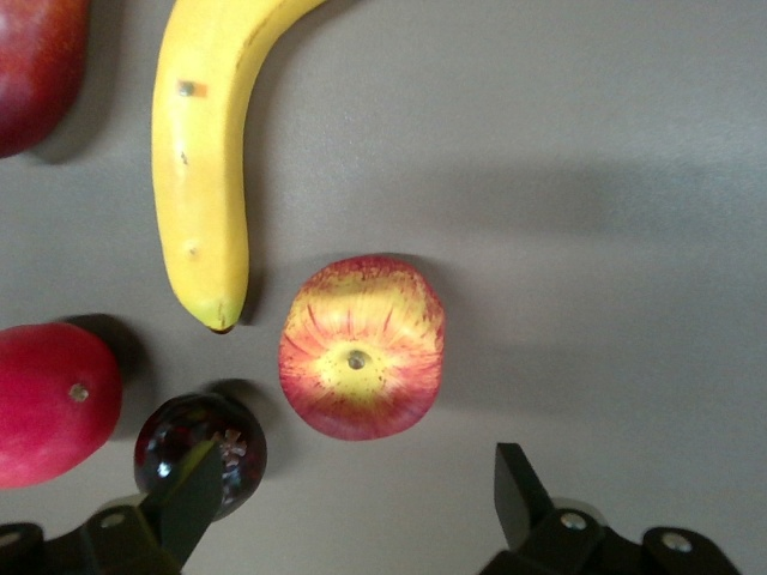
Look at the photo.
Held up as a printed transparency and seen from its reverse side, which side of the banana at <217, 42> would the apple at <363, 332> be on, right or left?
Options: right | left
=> left
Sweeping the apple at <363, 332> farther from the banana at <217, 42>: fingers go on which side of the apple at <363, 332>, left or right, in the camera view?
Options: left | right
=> left
